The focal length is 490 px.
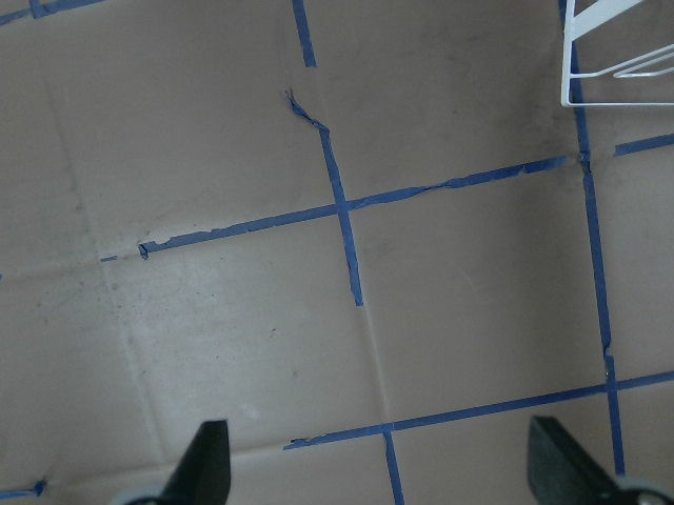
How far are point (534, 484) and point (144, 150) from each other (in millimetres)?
446

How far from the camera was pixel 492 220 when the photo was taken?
478 millimetres

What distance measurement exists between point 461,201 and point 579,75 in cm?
15.7

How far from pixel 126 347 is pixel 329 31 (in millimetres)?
377

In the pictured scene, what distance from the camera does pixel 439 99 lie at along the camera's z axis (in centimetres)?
46.0

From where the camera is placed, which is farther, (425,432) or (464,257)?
(425,432)

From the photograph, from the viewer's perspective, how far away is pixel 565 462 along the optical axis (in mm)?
121

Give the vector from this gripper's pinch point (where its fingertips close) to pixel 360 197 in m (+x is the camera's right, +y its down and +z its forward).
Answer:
(0.006, -0.111, 0.317)

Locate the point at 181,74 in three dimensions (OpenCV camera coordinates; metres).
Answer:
(-0.153, -0.166, 0.460)

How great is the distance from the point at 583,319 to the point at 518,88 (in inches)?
9.40

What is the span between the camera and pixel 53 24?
454mm

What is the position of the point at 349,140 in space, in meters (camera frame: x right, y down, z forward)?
(0.006, -0.105, 0.468)

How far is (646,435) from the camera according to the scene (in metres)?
0.51

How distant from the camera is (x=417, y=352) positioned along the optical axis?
1.653ft

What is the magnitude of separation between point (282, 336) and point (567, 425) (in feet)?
1.03

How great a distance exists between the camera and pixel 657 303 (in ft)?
1.60

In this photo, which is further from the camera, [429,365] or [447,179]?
[429,365]

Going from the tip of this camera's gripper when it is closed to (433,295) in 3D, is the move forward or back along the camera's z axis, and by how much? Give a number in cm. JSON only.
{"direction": "forward", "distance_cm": 33.3}

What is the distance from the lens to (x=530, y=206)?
0.47 metres

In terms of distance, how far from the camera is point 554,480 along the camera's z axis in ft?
0.42

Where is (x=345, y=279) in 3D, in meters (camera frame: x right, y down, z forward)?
(0.003, 0.030, 0.492)

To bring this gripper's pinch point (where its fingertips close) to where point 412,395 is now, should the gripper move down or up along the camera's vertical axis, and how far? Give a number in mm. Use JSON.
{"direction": "down", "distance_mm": 93}

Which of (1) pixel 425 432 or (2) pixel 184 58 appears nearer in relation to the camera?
(2) pixel 184 58

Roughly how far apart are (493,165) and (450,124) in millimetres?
58

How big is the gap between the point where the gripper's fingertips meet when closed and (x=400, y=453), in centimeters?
40.2
